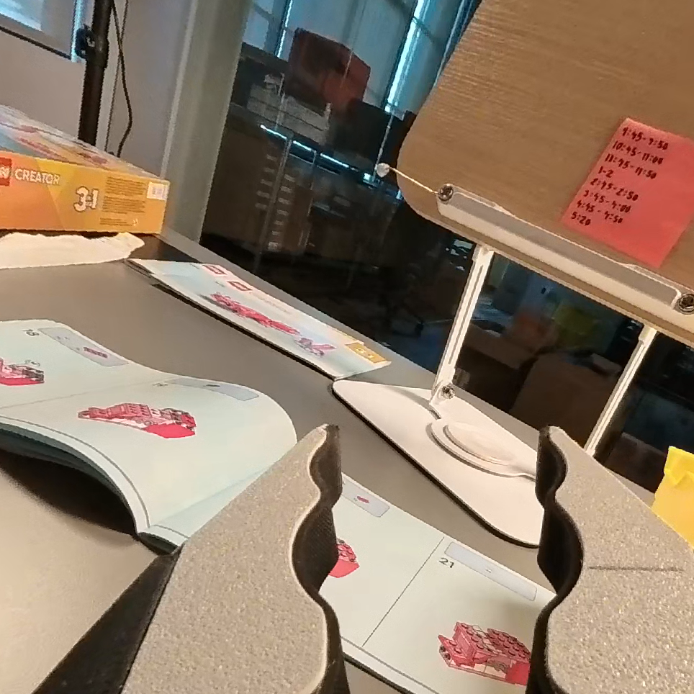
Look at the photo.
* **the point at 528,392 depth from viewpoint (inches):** 112
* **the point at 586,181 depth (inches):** 16
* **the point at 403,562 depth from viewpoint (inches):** 11
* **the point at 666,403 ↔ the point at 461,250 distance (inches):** 76
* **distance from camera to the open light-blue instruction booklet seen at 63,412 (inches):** 11
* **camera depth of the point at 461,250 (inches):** 185
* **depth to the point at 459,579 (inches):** 11
